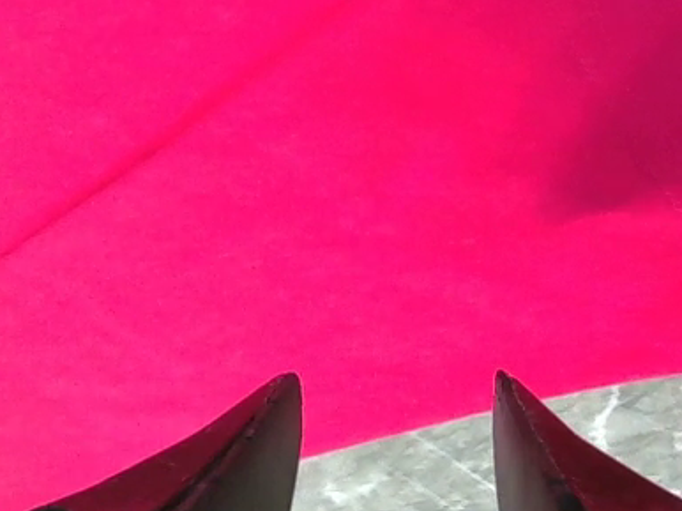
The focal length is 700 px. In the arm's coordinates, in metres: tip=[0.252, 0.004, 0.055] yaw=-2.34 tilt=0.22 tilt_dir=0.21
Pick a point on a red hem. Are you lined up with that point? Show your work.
Red hem: at (280, 94)
Where the gripper would land: (432, 259)
Offset right in the picture ≈ -0.035 m
Offset up in the picture ≈ 0.044 m
Picture right, in the arm's axes = (cos(yaw), sin(yaw)) = (cos(-2.34), sin(-2.34)) = (-0.696, -0.718)
Picture up, in the arm's axes = (-sin(yaw), cos(yaw)) = (0.718, -0.696)
Move = offset right · picture right + offset up · picture up = -0.035 · (-0.696, -0.718) + 0.044 · (0.718, -0.696) = (0.056, -0.005) m
Goal = tip + move = (0.252, 0.004) + (0.056, -0.005) = (0.308, -0.001) m
Length of the move = √(0.056² + (-0.005)²) = 0.056 m
Lined up (within 0.02 m)? 0.056 ≥ 0.02, so no
